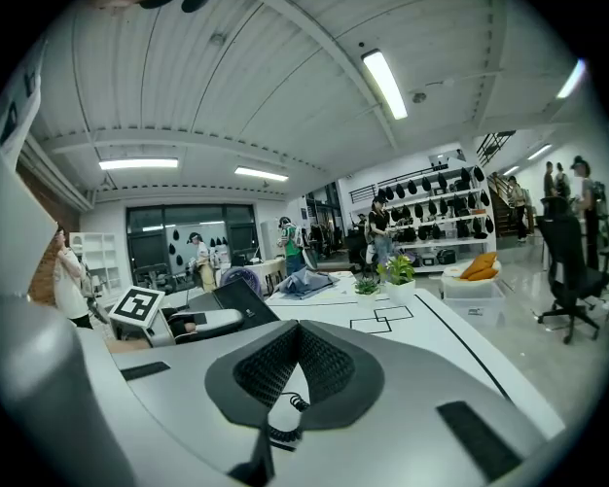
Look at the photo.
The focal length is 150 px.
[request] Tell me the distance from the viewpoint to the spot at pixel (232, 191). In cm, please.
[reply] Close to 380.9 centimeters.
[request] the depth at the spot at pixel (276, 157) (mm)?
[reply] 2721 millimeters or so.
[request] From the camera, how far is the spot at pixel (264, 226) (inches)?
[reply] I'd estimate 167.9 inches.
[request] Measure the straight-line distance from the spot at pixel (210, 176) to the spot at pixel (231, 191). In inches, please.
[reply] It's about 35.8 inches.
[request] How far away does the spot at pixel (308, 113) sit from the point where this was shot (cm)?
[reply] I'd estimate 180.5 centimeters.
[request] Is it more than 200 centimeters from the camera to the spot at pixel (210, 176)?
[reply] Yes
